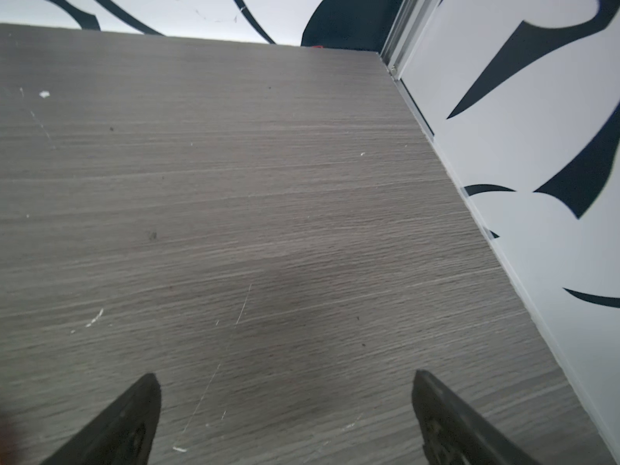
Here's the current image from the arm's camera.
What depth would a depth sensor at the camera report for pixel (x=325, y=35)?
0.400 m.

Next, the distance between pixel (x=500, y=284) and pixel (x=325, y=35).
0.387 m.

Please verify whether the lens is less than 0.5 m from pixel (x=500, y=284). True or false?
True.

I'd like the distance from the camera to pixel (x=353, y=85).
0.349 m.

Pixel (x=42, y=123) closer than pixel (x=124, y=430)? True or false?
False.

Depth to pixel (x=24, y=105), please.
0.212 m.

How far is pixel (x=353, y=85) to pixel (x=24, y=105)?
0.348 m.

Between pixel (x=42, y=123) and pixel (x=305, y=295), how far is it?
0.266 m.

